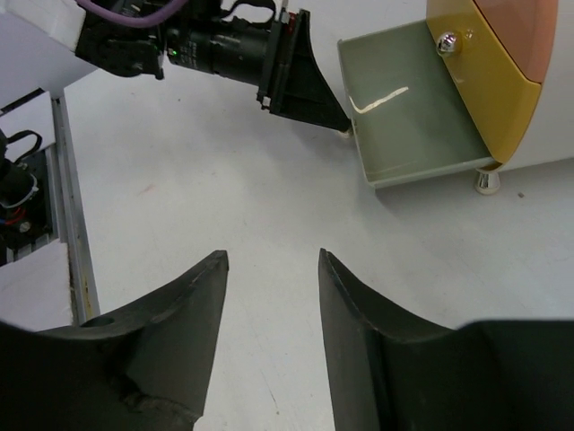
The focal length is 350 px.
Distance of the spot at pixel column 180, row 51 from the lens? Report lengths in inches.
14.1 in
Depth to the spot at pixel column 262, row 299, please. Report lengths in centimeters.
38.4 cm
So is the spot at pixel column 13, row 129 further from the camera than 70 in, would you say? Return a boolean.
False
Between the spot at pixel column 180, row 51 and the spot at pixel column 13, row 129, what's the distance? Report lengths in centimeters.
56.2 cm
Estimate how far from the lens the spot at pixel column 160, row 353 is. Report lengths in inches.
2.9 in
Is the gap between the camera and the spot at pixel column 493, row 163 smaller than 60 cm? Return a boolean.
True
